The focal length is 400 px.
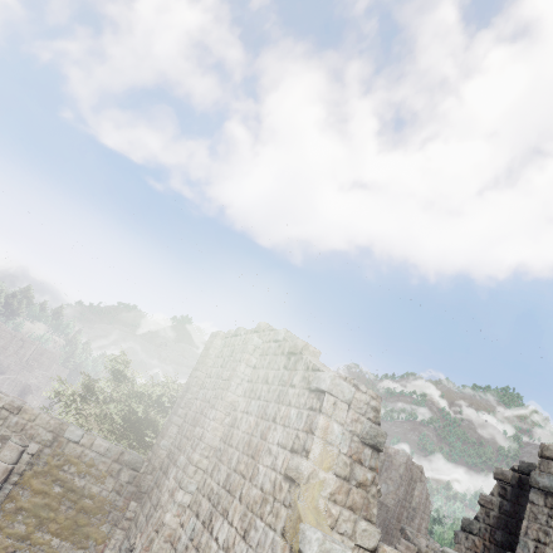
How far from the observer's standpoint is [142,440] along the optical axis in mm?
25412

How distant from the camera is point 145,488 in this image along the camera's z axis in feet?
52.2

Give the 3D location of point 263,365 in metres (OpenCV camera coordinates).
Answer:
(-0.42, 2.89, 12.84)

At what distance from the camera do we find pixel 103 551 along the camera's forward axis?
15.1 m

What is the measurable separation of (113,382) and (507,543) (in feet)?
66.4

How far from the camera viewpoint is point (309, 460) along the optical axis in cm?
819

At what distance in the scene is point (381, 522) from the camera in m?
24.6

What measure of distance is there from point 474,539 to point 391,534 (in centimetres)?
1573

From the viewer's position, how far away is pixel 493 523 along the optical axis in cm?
1376

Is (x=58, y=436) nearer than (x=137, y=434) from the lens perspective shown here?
Yes

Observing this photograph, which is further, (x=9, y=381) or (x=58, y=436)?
(x=9, y=381)

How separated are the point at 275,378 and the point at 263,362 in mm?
1485

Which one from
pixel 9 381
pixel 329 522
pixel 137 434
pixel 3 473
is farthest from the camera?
pixel 9 381

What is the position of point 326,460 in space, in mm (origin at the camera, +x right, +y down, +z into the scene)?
(1010, 3802, 8287)

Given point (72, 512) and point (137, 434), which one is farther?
point (137, 434)

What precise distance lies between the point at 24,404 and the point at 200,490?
799 centimetres

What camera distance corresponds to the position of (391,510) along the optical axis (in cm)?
2595

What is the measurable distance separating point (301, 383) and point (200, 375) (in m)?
8.57

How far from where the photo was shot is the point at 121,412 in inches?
1025

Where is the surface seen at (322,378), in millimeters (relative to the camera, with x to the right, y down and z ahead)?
(1055, 2417, 9323)

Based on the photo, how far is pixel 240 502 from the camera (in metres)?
9.48

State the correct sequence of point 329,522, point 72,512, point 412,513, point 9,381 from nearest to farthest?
point 329,522
point 72,512
point 412,513
point 9,381

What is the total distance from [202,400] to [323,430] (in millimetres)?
8634
